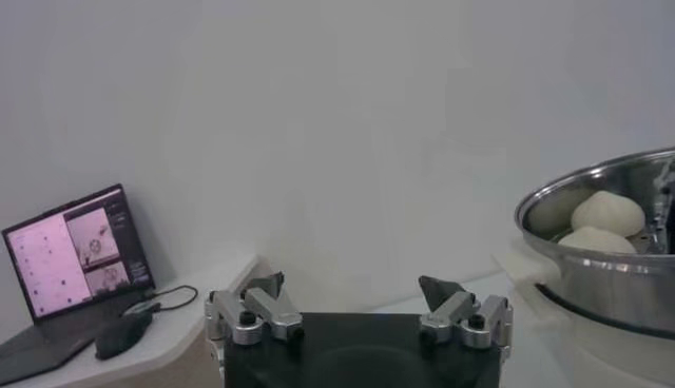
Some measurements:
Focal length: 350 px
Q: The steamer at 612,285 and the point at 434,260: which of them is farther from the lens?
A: It would be the point at 434,260.
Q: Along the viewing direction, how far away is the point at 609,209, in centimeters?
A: Maybe 43.6 cm.
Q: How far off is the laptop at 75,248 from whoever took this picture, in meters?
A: The laptop at 75,248 sits about 0.812 m away.
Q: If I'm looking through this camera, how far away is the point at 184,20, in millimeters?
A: The depth is 715 mm.
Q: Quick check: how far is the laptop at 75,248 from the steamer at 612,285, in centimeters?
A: Around 100.3 cm, point to point.
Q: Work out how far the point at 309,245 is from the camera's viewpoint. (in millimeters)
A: Approximately 774 mm.
